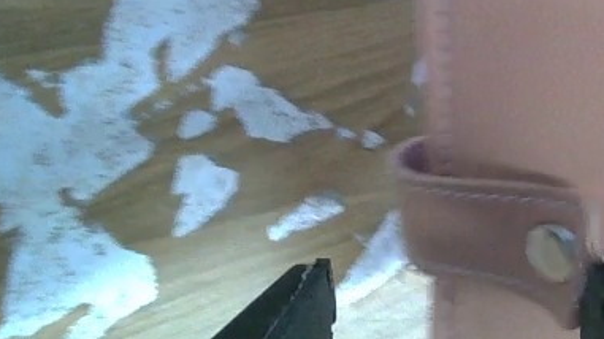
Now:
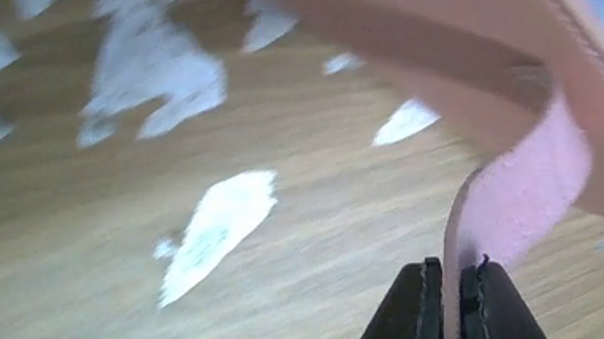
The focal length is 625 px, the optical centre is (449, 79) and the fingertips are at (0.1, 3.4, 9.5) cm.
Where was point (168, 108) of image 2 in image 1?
[93, 316]
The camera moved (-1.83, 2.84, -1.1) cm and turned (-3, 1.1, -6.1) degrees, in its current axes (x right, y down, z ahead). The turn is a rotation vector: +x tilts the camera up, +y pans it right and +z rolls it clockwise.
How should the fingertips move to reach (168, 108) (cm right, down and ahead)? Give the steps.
In image 1: (93, 316)
Lens distortion: small
With the camera's turn undone = (93, 316) rotated by (3, -1.1, 6.1) degrees = (62, 243)
Parallax in y = 243 - 108 = 135 px
Pixels from centre = 243 - 79 = 164 px
Depth = (focal length * move down - pixels from centre * move ahead) / parallax = (625 * 2.84 - 164 * (-1.1)) / 135 = (1775 - (-180.4)) / 135 = 1955.4 / 135 = 14.5 cm
Right of the camera = (x - centre x) * depth / focal length = (168 - 449) * 14.5 / 625 = -6.5 cm
Down from the camera = (y - centre y) * depth / focal length = (108 - 79) * 14.5 / 625 = 0.7 cm
From the fingertips = (right, down, depth) - fingertips = (-6.5, 0.7, 14.5) - (0.1, 3.4, 9.5) = (-6.6, -2.7, 5.0) cm
Between the fingers? no
